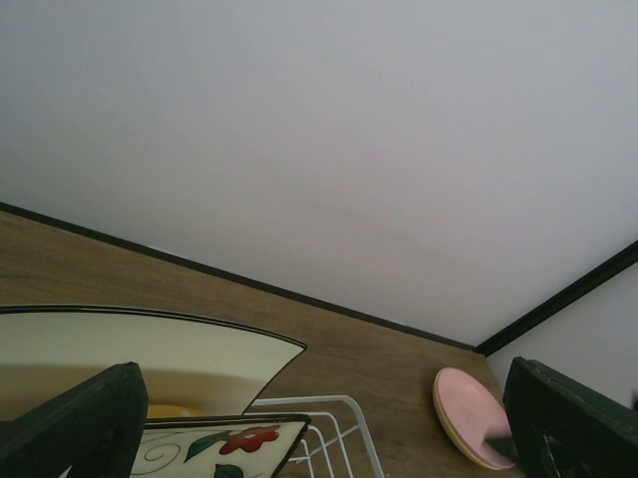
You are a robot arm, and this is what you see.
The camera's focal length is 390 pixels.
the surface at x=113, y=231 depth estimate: 583mm
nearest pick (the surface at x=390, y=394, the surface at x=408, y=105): the surface at x=408, y=105
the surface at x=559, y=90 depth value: 571mm
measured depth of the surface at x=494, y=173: 658mm
